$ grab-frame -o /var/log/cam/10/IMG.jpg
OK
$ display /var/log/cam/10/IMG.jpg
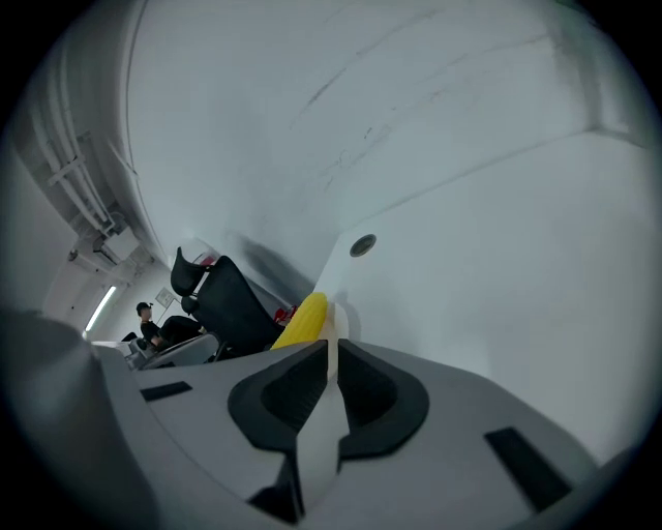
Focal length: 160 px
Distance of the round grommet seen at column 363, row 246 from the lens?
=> 13.7 inches
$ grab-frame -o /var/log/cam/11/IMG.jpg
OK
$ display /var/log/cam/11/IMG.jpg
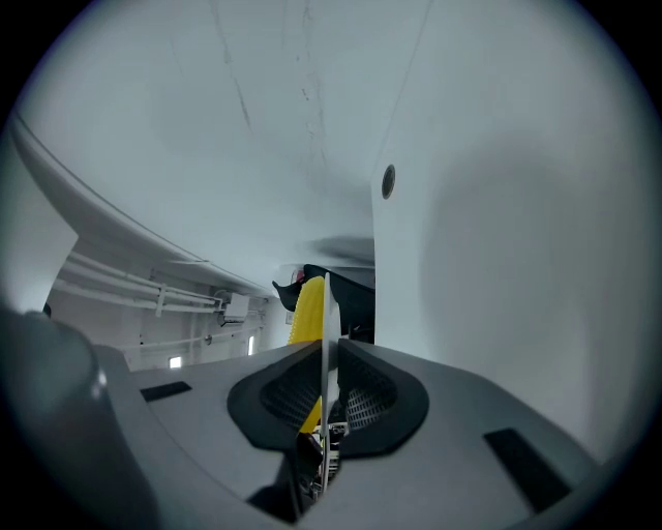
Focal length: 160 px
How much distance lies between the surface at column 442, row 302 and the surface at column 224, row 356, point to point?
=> 207.9 inches
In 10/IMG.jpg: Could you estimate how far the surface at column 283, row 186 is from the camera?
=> 17.4 inches
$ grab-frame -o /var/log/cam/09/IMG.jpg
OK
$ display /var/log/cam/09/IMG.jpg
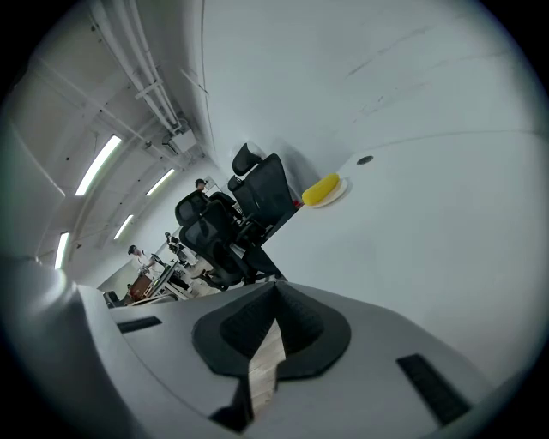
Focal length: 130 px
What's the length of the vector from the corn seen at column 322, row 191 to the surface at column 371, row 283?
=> 12.6 inches
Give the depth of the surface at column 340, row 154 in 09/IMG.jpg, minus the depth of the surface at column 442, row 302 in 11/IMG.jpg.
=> 19.9 inches
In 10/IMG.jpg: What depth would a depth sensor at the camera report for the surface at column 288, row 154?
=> 14.2 inches
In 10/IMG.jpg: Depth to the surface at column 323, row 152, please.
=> 13.2 inches
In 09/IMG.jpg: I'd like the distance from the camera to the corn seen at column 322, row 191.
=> 16.2 inches
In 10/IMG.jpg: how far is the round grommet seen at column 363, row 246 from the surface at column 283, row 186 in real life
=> 12.3 inches
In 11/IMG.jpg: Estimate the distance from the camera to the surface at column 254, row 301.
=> 184.1 inches
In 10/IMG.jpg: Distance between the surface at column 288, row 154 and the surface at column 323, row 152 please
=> 4.0 inches
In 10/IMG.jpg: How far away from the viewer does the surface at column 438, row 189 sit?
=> 11.3 inches
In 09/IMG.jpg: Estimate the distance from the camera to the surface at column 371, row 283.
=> 5.7 inches
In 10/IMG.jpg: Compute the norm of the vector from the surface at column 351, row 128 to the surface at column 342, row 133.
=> 0.9 inches
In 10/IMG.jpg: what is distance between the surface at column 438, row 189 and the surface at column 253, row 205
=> 23.3 inches
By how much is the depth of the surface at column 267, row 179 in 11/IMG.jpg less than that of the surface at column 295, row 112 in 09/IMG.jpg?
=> 7.6 inches
